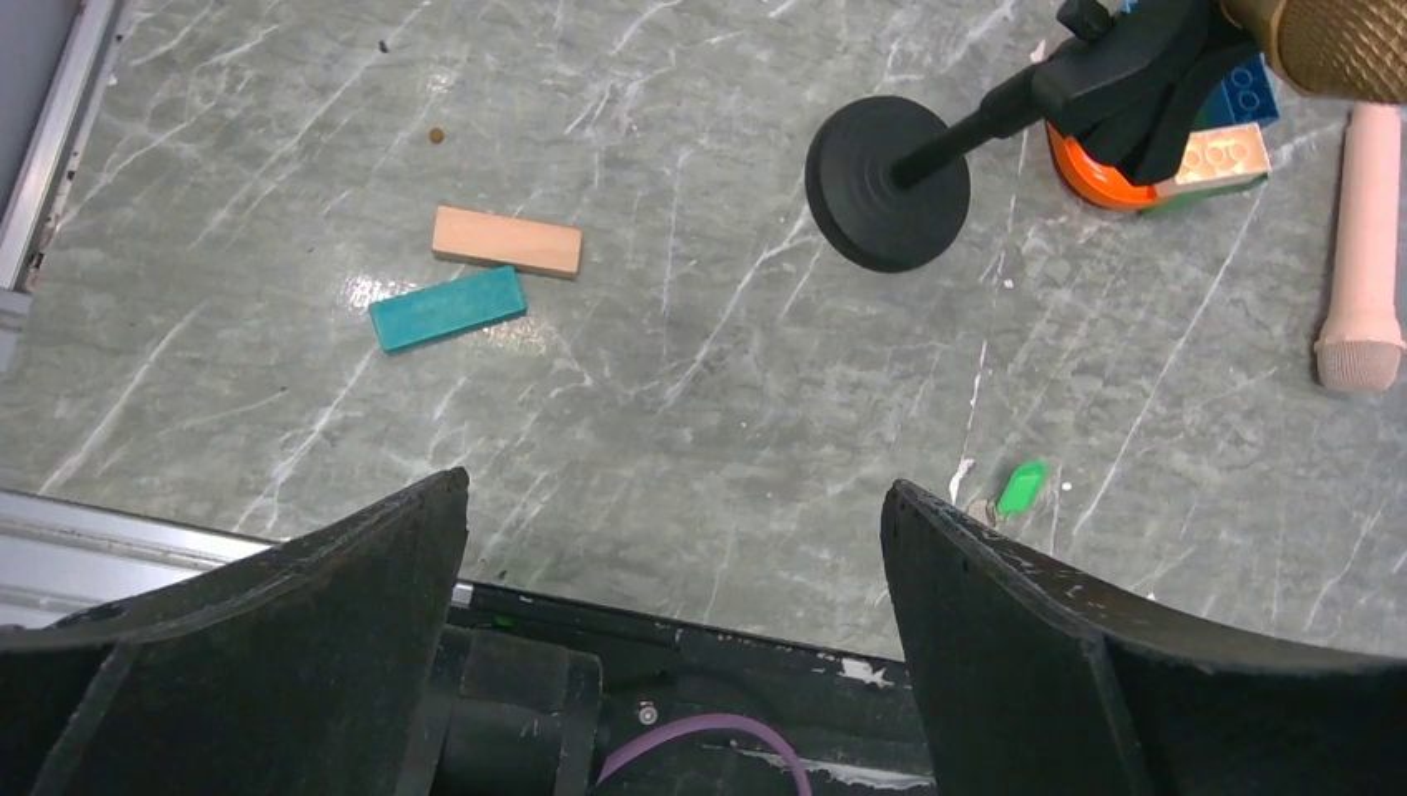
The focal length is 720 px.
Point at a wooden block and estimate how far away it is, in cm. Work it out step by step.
Pixel: (506, 241)
Edges: (433, 229), (580, 254)
Span in the image = √((580 − 433)² + (254 − 229)²) = 149 px
Physical span ≈ 7.6 cm
Depth = focal length × physical span / span in the image = 720 × 7.6 / 149 = 36.7 cm
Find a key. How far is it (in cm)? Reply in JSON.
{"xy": [1022, 488], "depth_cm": 45.2}
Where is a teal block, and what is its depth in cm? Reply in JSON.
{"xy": [447, 307], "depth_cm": 37.1}
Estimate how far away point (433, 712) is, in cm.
24.0
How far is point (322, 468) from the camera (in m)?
0.363
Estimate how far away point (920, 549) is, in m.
0.122
